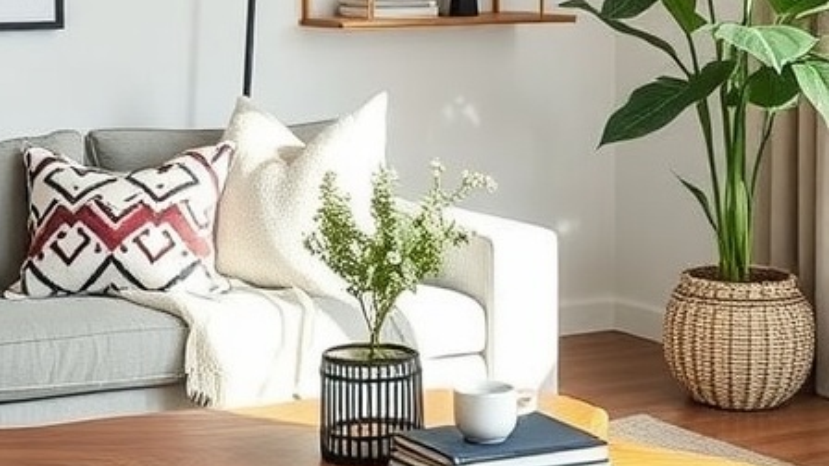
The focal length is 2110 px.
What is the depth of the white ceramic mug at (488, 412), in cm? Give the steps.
Endpoints: (452, 403), (533, 403)
Actual size ≈ 12.4 cm
Apparent size = 533 − 452 = 81 px
Distance = focal length × actual size / apparent size = 2110 × 12.4 / 81 = 323.0 cm
